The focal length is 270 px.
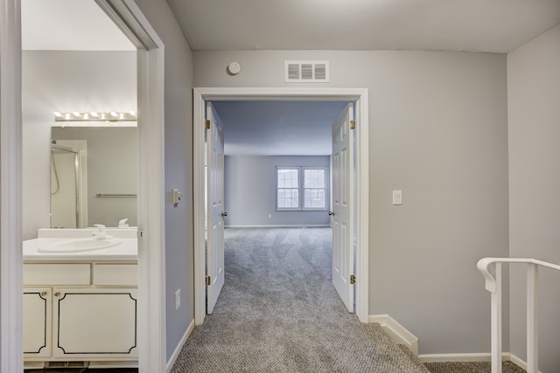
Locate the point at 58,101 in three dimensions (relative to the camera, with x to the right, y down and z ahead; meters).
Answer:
(-1.86, -0.71, 2.22)

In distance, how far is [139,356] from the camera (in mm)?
1508

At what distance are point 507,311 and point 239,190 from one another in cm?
700

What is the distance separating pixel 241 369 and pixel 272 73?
2.24 meters

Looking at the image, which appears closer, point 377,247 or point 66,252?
point 66,252

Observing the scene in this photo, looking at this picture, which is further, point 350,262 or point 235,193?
point 235,193

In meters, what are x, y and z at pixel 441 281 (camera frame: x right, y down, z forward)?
(1.42, 0.84, 2.34)

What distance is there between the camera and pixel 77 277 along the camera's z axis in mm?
1678

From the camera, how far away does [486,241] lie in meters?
2.35

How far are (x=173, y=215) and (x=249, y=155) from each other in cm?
665

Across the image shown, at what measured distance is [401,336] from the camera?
2.20 m

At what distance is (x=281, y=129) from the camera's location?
4.82 m

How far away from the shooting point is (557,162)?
6.59ft

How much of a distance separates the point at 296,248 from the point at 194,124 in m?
3.74

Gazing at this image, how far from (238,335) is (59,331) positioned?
116 cm

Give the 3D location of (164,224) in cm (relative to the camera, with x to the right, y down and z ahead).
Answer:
(-69, 23, 159)

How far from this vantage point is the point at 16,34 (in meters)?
0.72

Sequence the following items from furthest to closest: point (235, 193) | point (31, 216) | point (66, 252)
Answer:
point (235, 193) → point (31, 216) → point (66, 252)

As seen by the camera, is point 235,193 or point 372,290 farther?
point 235,193

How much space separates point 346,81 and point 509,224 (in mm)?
1912

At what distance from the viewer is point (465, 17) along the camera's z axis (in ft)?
6.08

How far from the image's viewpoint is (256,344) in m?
1.96

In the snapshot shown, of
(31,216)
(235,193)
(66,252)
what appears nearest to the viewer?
(66,252)
